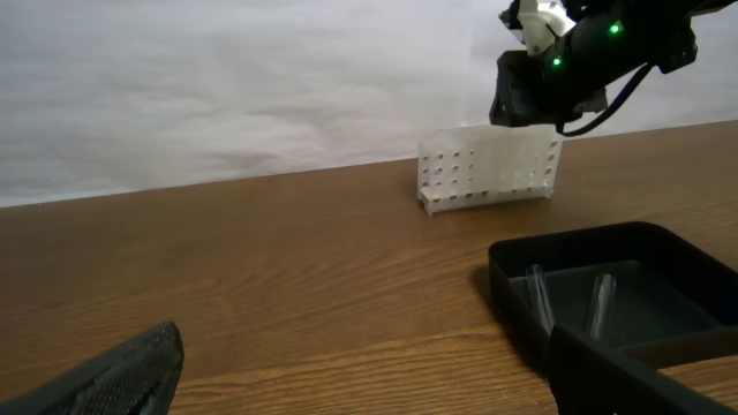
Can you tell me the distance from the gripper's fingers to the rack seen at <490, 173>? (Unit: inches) 16.6
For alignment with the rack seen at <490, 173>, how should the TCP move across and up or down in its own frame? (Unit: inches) right by 5.5, then down by 3.9
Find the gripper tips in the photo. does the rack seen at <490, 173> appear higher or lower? higher
